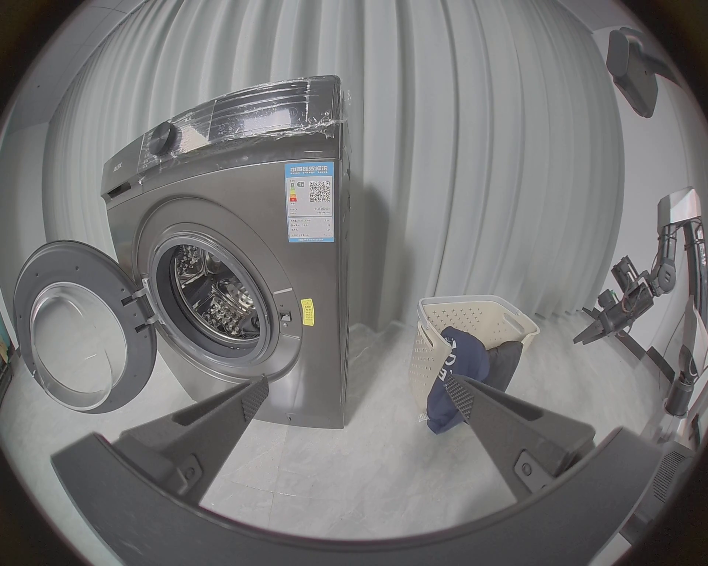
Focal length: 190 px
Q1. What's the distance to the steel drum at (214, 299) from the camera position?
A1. 63.9 centimetres.

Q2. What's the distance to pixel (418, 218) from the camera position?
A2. 80.4 centimetres.

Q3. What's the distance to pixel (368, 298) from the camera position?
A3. 95.0 centimetres.

